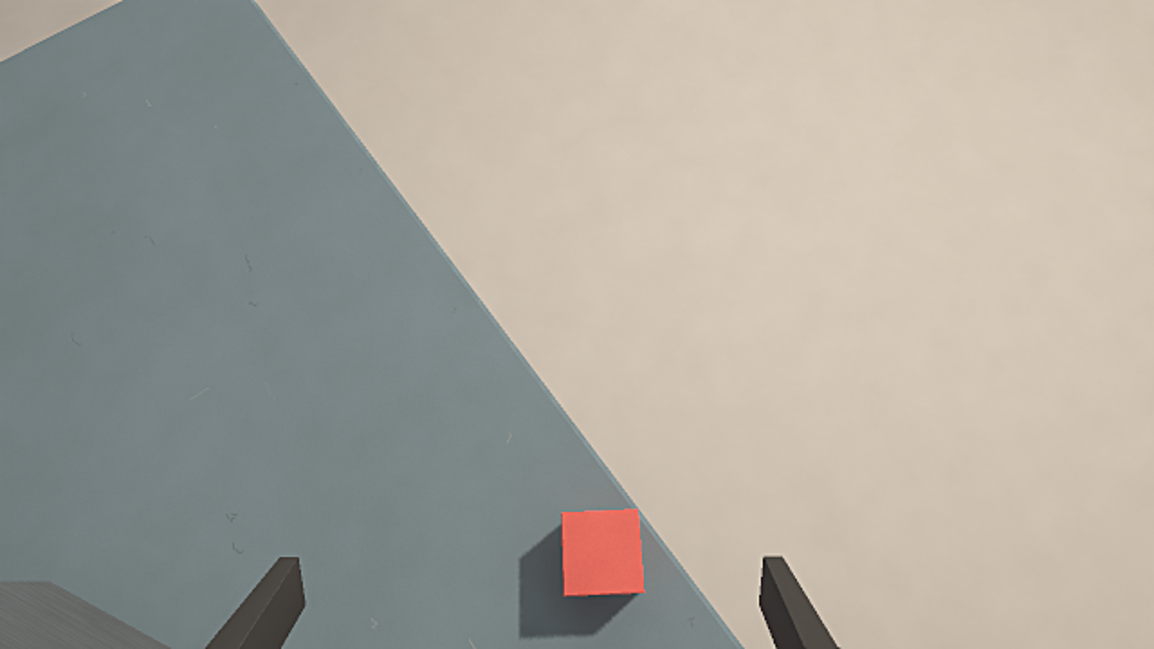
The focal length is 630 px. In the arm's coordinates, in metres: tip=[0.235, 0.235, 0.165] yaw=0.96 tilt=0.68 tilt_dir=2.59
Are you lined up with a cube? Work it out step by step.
Cube: pixel (601, 552)
Going straight down, the gripper lands at: (562, 581)
Gap right in the picture ≈ 0.014 m
Gap up in the picture ≈ 0.008 m
Picture right, in the arm's axes = (cos(yaw), sin(yaw)) = (cos(0.96), sin(0.96)) = (0.574, 0.819)
Picture up, in the arm's axes = (-sin(yaw), cos(yaw)) = (-0.819, 0.574)
Move = gap right × picture right + gap up × picture up = 0.014 × (0.574, 0.819) + 0.008 × (-0.819, 0.574) = (0.001, 0.016) m
Target = tip + move = (0.235, 0.235) + (0.001, 0.016) = (0.236, 0.251) m
Length of the move = √(0.001² + 0.016²) = 0.016 m
Lined up (within 0.02 m)? 0.016 < 0.02, so yes
